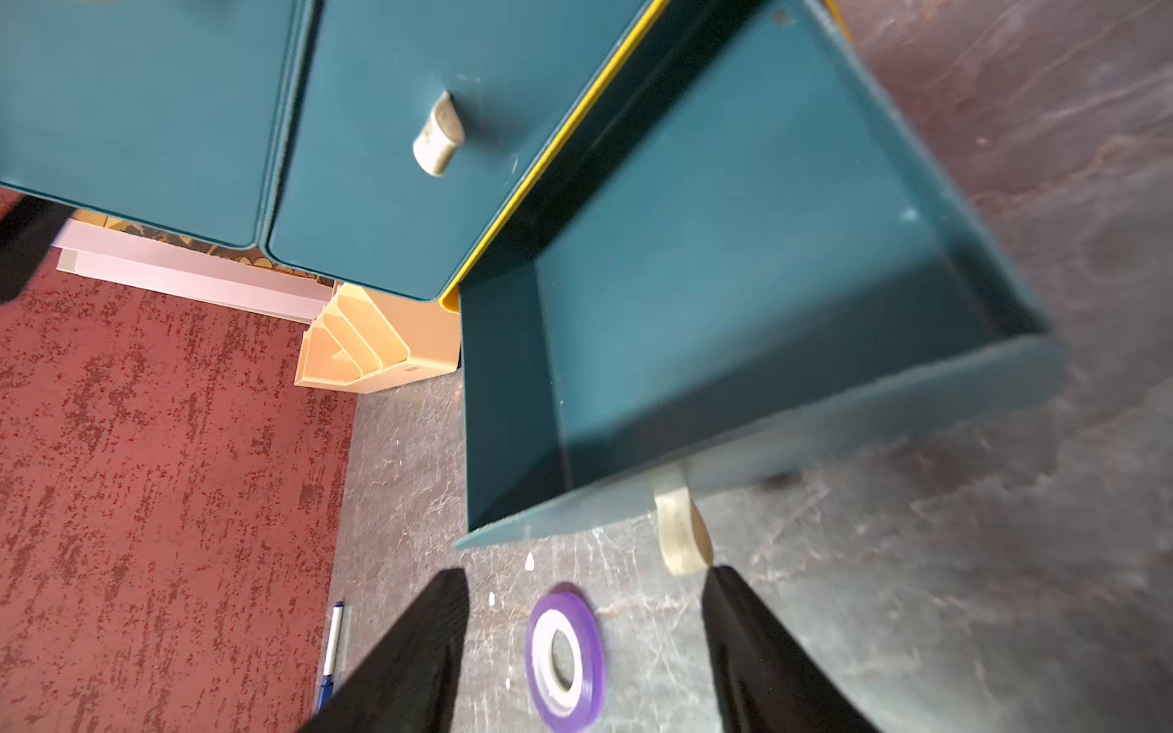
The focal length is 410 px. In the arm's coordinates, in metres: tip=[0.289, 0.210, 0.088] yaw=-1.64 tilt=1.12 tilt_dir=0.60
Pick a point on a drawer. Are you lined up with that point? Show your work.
Drawer: pixel (755, 301)
Spot straight below the gripper: (688, 577)
Gap right in the picture: about 0.013 m
Gap up in the picture: about 0.087 m
Picture right, in the arm's axes = (cos(yaw), sin(yaw)) = (cos(-1.64), sin(-1.64)) = (-0.069, -0.998)
Picture up, in the arm's axes = (-sin(yaw), cos(yaw)) = (0.998, -0.069)
Move = gap right * picture right + gap up * picture up = 0.013 * (-0.069, -0.998) + 0.087 * (0.998, -0.069) = (0.086, -0.019) m
Target = tip + move = (0.289, 0.210) + (0.086, -0.019) = (0.375, 0.191) m
Length of the move = sqrt(0.086^2 + (-0.019)^2) = 0.088 m
Lined up (within 0.02 m)? 0.088 >= 0.02, so no
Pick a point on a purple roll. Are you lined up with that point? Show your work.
Purple roll: pixel (568, 706)
Spot straight below the gripper: (688, 577)
Gap right in the picture: about -0.099 m
Gap up in the picture: about -0.064 m
Picture right, in the arm's axes = (cos(yaw), sin(yaw)) = (cos(-1.64), sin(-1.64)) = (-0.069, -0.998)
Picture up, in the arm's axes = (-sin(yaw), cos(yaw)) = (0.998, -0.069)
Move = gap right * picture right + gap up * picture up = -0.099 * (-0.069, -0.998) + (-0.064) * (0.998, -0.069) = (-0.057, 0.103) m
Target = tip + move = (0.289, 0.210) + (-0.057, 0.103) = (0.232, 0.313) m
Length of the move = sqrt((-0.057)^2 + 0.103^2) = 0.118 m
Lined up (within 0.02 m)? 0.118 >= 0.02, so no
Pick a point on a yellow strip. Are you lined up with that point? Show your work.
Yellow strip: pixel (449, 299)
Spot straight below the gripper: (688, 577)
Gap right in the picture: about -0.118 m
Gap up in the picture: about 0.116 m
Picture right, in the arm's axes = (cos(yaw), sin(yaw)) = (cos(-1.64), sin(-1.64)) = (-0.069, -0.998)
Picture up, in the arm's axes = (-sin(yaw), cos(yaw)) = (0.998, -0.069)
Move = gap right * picture right + gap up * picture up = -0.118 * (-0.069, -0.998) + 0.116 * (0.998, -0.069) = (0.124, 0.110) m
Target = tip + move = (0.289, 0.210) + (0.124, 0.110) = (0.413, 0.320) m
Length of the move = sqrt(0.124^2 + 0.110^2) = 0.166 m
Lined up (within 0.02 m)? 0.166 >= 0.02, so no
